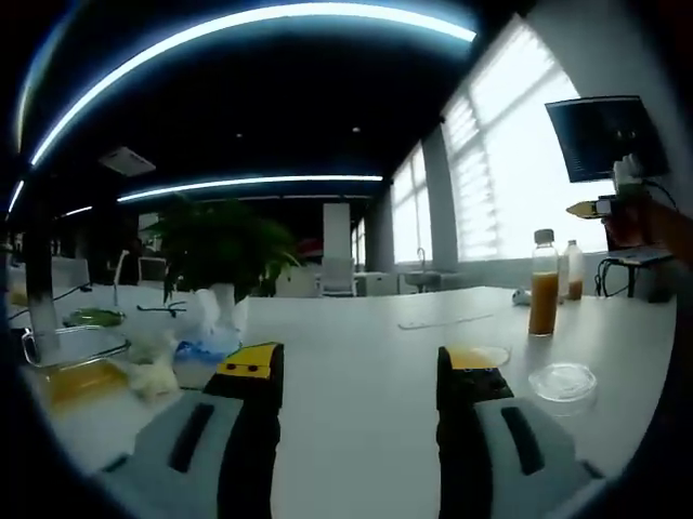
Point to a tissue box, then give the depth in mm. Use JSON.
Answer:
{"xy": [207, 350], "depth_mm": 221}

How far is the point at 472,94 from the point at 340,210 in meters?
4.272

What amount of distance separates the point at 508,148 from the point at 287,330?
1.913 metres

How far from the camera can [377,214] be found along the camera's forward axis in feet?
17.749

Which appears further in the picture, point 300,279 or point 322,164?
point 322,164

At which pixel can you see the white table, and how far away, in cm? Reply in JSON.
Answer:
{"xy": [357, 324], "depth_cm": 60.6}

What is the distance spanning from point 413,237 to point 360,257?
2431 millimetres

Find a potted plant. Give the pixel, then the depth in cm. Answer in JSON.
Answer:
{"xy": [221, 254], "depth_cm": 37.4}

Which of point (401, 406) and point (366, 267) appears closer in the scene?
point (401, 406)

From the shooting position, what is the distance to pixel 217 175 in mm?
3595

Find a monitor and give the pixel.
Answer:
[603,134]

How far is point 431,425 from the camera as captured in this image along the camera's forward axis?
0.168 m

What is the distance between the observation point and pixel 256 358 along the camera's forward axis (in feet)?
0.281

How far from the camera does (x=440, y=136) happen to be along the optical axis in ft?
7.952

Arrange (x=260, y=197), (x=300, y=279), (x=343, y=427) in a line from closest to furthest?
(x=343, y=427) < (x=300, y=279) < (x=260, y=197)

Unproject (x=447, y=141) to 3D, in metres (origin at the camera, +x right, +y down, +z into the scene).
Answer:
(1.088, -1.237, 2.296)

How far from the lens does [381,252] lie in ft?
17.218

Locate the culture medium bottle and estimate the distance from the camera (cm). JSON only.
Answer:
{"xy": [543, 283], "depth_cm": 33.8}

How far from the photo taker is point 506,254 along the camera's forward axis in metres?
1.512

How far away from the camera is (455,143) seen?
215.0cm

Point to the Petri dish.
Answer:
[479, 355]

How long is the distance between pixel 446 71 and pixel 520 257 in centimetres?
199.7

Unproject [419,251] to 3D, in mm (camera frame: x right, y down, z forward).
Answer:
(832, 48, 2825)
